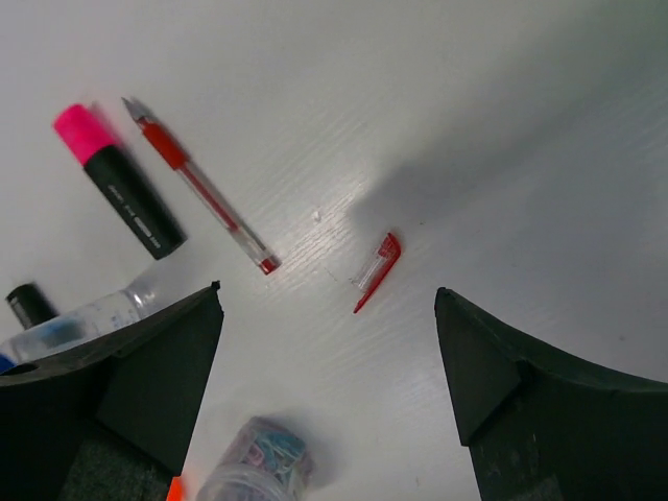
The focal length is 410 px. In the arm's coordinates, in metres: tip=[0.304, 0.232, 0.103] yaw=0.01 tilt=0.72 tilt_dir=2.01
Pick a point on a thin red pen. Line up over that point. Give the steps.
Thin red pen: at (161, 140)
Where the gripper would land: (384, 251)
Gap right in the image ≈ -0.133 m
Gap up in the image ≈ 0.060 m
Image right, in the arm's axes = (cos(yaw), sin(yaw)) = (cos(0.01), sin(0.01)) = (1.000, 0.010)
Image up, in the arm's axes = (-sin(yaw), cos(yaw)) = (-0.010, 1.000)
Move = gap right × image right + gap up × image up = -0.133 × (1.000, 0.010) + 0.060 × (-0.010, 1.000) = (-0.134, 0.059) m
Goal = tip + move = (0.304, 0.232) + (-0.134, 0.059) = (0.170, 0.291) m
Distance to move = √((-0.134)² + 0.059²) = 0.146 m
Lined up before moving (within 0.02 m)? 0.146 ≥ 0.02, so no
